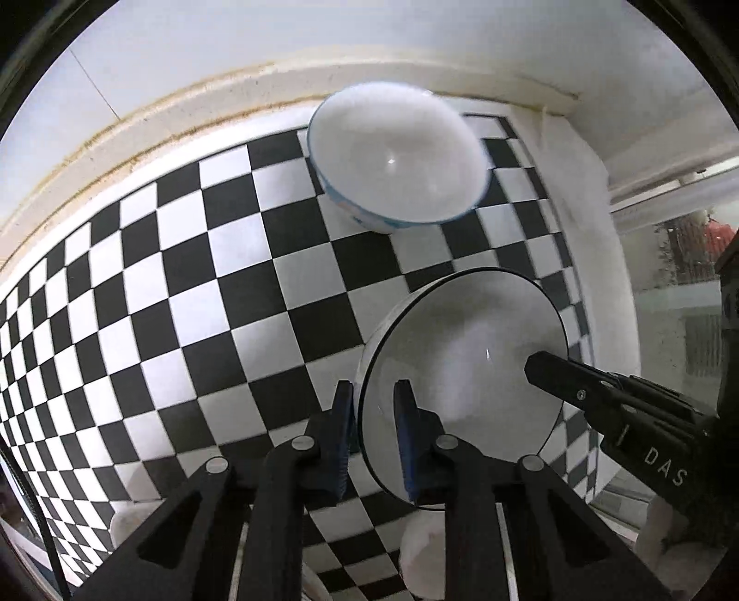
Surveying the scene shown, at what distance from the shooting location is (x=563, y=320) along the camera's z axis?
23.2cm

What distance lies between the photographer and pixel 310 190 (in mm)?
193

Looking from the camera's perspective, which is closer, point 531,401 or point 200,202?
point 531,401

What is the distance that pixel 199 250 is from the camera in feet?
0.575

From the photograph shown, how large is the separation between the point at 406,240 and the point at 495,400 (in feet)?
0.421

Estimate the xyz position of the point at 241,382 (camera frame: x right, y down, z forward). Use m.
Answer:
(-0.089, 0.047, 0.176)

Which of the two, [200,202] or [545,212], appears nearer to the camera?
[200,202]

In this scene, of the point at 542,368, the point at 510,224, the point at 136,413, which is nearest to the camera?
the point at 542,368

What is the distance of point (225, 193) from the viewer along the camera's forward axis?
0.181m

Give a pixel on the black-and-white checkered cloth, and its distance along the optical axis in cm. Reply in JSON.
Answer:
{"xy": [184, 296], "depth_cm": 17.1}

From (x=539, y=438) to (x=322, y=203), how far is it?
217mm

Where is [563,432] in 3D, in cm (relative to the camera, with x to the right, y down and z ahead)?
(20.2, 12.5, 22.7)

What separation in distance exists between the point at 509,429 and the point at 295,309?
0.155m

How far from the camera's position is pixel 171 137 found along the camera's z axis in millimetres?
168

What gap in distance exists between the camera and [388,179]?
0.662 feet

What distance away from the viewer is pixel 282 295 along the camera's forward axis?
0.186 m

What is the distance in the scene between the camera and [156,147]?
16.8 cm

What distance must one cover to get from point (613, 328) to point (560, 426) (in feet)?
0.472
